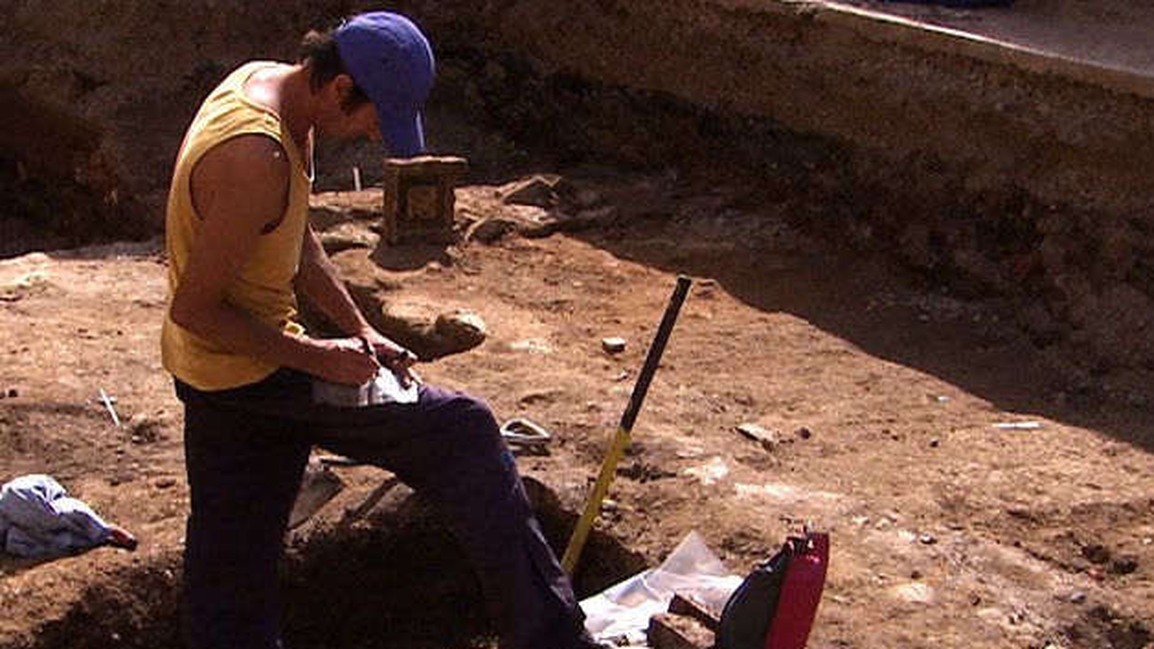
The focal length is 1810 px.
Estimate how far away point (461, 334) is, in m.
6.613
